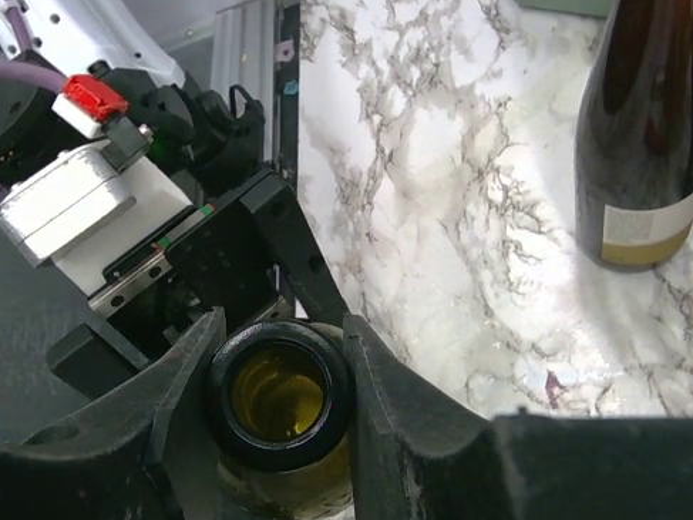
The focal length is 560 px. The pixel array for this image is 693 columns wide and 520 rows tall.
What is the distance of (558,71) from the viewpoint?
0.528 m

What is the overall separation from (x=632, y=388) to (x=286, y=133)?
0.420m

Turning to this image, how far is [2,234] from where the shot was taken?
2.402 feet

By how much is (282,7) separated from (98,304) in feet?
2.050

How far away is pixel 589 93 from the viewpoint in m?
0.308

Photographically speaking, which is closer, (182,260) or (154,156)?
(182,260)

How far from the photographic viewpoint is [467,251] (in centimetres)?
48.5

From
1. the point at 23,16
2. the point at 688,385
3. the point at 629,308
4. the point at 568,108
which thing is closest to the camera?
the point at 23,16

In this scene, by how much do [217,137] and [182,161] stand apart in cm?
15.8

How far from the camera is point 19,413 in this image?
1.920ft

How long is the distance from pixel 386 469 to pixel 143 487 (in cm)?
3.2

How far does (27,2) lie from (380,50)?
0.391m

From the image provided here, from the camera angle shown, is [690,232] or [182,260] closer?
[182,260]

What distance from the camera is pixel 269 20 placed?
2.369 ft

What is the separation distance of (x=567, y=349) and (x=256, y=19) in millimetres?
570

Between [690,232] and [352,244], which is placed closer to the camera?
[690,232]

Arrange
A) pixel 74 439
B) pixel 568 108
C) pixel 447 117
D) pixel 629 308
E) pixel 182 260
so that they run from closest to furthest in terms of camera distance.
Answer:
pixel 74 439 → pixel 182 260 → pixel 629 308 → pixel 568 108 → pixel 447 117

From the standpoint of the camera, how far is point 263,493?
0.422ft

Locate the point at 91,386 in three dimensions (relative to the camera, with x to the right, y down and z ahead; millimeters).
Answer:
(-111, 55, 236)

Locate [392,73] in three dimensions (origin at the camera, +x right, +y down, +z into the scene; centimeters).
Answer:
(4.9, -20.1, 60.3)

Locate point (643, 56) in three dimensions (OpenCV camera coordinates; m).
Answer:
(0.135, -0.093, 0.259)

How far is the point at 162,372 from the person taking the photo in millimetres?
100

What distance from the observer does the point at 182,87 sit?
1.560 ft
